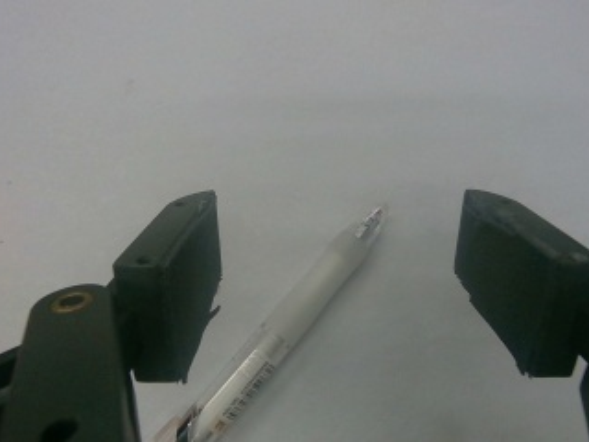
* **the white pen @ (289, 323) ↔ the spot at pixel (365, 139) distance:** 7.6 cm.
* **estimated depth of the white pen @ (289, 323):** 12.7 cm.
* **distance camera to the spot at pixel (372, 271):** 13.2 cm.
